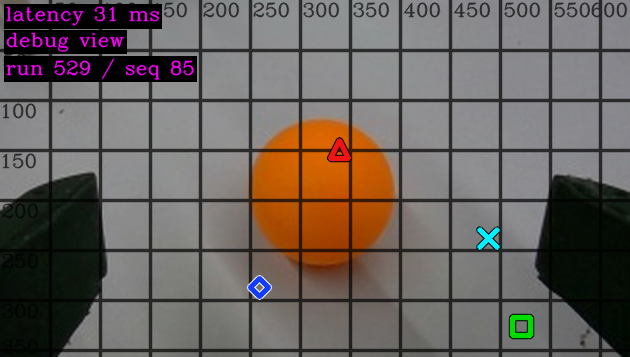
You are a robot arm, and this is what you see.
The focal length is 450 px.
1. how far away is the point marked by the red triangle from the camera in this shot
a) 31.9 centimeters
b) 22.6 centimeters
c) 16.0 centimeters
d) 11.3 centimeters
d) 11.3 centimeters
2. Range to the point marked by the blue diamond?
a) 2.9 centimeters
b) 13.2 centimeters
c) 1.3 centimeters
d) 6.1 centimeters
b) 13.2 centimeters
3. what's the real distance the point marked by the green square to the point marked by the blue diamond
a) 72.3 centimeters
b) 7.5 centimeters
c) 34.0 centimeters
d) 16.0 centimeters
b) 7.5 centimeters
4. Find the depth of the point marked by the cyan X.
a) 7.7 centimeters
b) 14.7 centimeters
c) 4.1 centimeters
b) 14.7 centimeters
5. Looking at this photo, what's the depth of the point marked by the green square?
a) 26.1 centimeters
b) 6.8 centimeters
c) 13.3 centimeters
c) 13.3 centimeters
